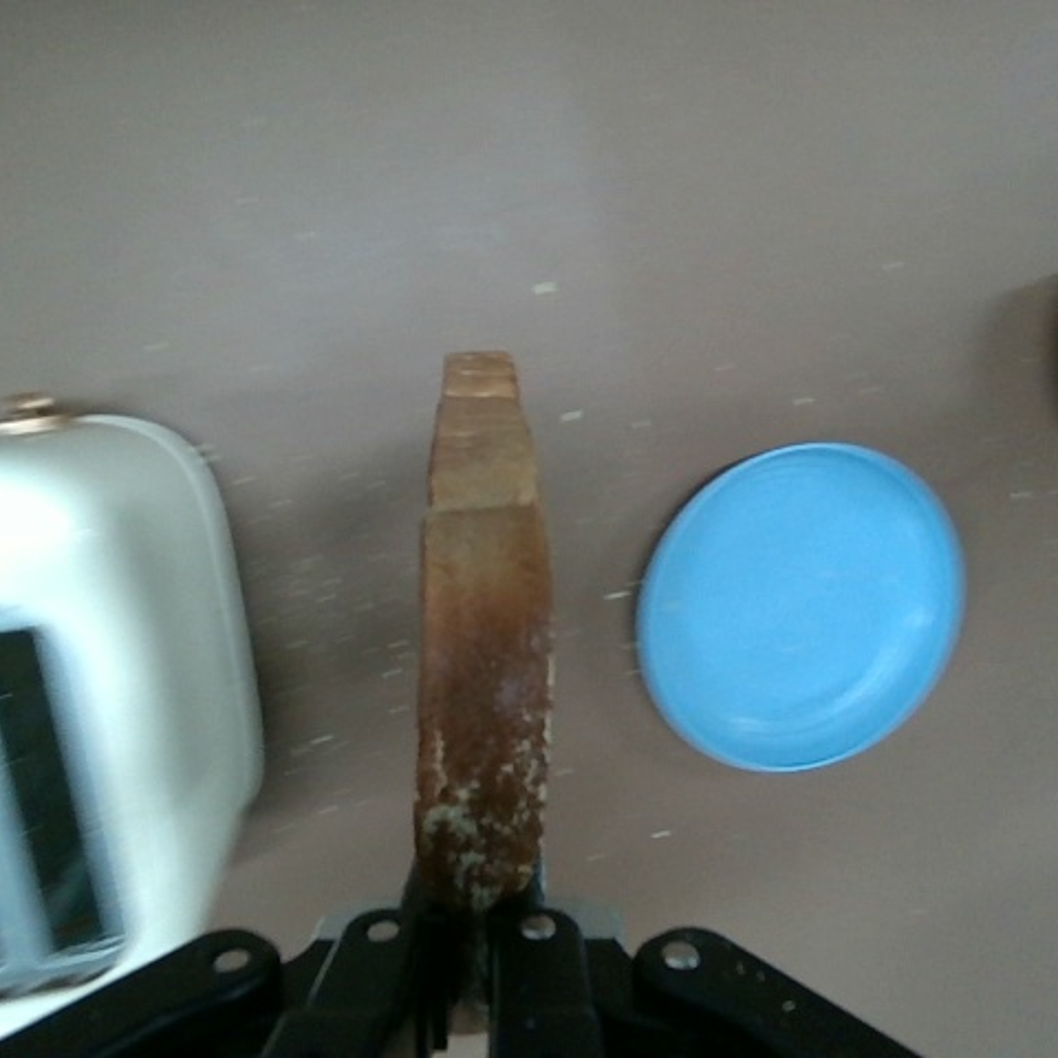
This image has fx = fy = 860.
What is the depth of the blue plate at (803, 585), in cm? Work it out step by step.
Real span ~ 19.6 cm
Edges: (800, 446), (800, 768)
Apparent span = 768 - 446 = 322 px
Distance = focal length * real span / apparent span = 860 * 19.6 / 322 = 52.3 cm
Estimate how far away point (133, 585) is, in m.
0.30
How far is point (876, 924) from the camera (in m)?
0.58
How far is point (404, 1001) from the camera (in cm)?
10.3
